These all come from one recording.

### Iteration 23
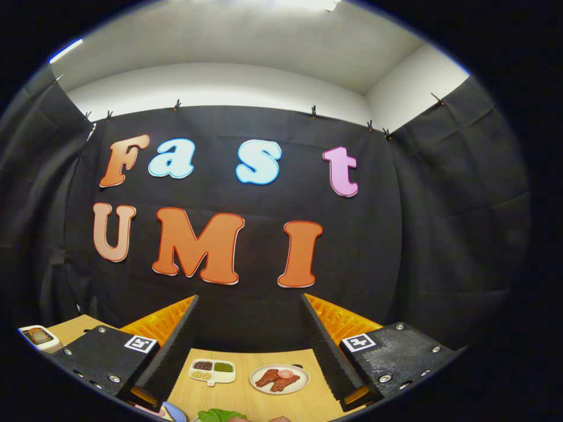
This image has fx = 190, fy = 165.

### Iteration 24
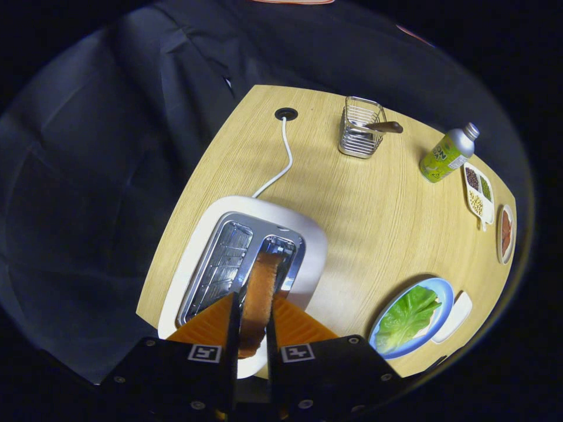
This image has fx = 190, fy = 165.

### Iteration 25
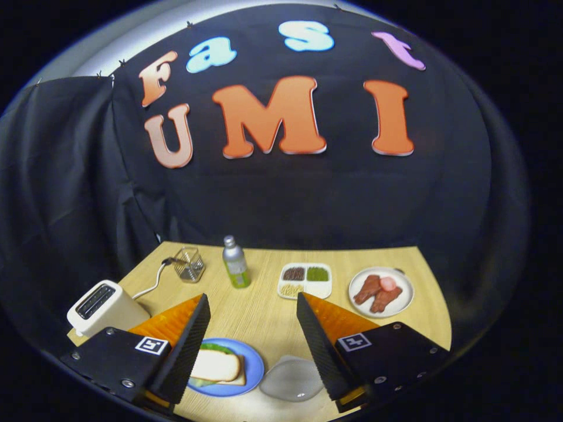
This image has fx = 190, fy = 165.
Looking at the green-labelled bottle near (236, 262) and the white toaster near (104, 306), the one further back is the green-labelled bottle.
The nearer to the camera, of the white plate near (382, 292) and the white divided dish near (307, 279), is the white plate.
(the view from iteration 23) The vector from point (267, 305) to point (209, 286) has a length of 24.7 centimeters.
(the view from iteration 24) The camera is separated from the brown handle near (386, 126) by 20.7 centimeters.
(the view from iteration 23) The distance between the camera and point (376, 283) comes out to 78.5 centimeters.
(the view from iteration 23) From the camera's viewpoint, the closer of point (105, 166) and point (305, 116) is point (105, 166).
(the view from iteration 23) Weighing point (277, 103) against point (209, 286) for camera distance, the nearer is point (209, 286).
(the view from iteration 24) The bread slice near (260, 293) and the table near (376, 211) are 29.5 centimeters apart.
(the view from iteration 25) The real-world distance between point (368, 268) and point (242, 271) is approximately 36.2 centimeters.
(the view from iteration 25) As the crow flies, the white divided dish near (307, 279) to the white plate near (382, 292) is 22.3 centimeters.
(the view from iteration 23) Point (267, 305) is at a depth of 67.7 centimeters.
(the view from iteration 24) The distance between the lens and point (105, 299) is 36.0 centimeters.
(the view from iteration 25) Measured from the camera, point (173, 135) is 68.5 centimeters away.
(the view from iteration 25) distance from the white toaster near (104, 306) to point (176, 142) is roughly 76.0 centimeters
